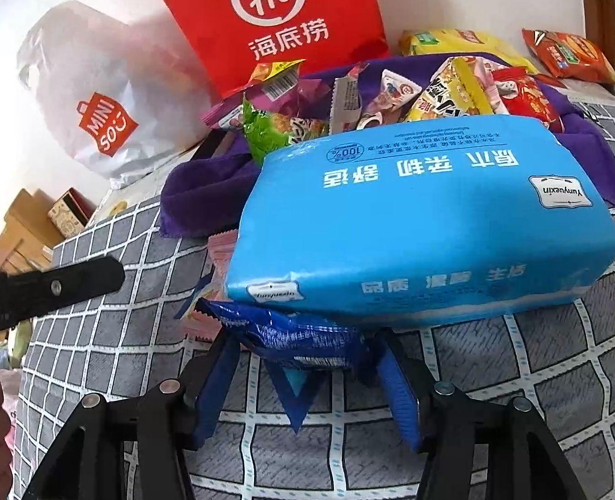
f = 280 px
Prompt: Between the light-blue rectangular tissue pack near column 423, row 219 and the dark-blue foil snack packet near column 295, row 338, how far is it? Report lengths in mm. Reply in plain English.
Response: The segment joining the dark-blue foil snack packet near column 295, row 338 and the light-blue rectangular tissue pack near column 423, row 219 has a length of 58mm.

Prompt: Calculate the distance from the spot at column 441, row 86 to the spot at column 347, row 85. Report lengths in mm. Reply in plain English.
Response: The segment joining the spot at column 441, row 86 and the spot at column 347, row 85 has a length of 64mm.

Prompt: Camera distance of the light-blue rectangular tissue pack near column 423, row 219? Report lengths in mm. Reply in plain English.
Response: The camera depth at the light-blue rectangular tissue pack near column 423, row 219 is 84mm.

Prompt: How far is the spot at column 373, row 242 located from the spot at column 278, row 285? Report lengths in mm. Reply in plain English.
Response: Straight-line distance, the spot at column 373, row 242 to the spot at column 278, row 285: 34mm.

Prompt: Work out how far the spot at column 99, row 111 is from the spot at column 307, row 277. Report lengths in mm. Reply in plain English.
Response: The spot at column 99, row 111 and the spot at column 307, row 277 sit about 398mm from each other.

